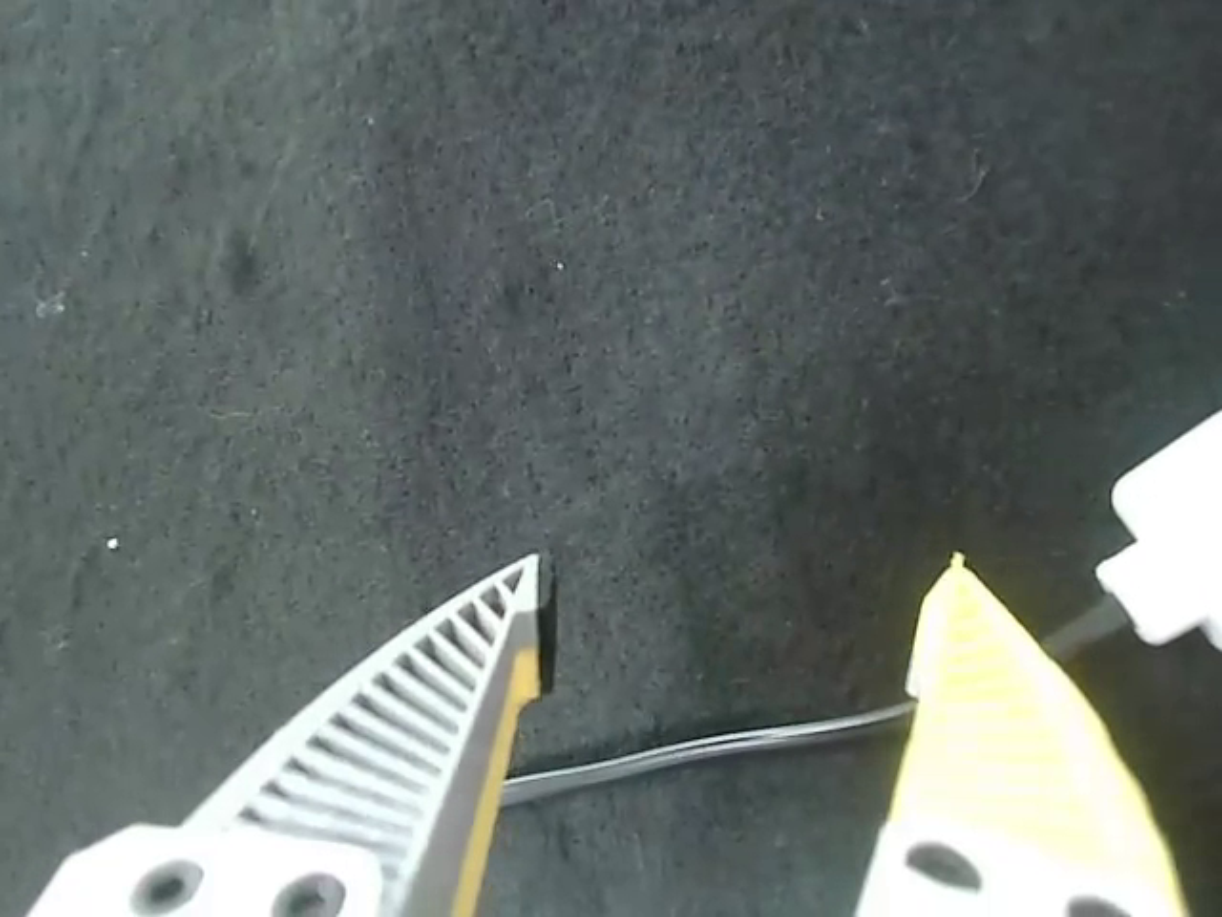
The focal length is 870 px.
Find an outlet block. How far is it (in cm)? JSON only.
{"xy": [1175, 526], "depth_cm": 11.5}
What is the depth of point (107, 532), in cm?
18.2
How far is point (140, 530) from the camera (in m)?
0.180
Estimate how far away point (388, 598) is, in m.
0.163
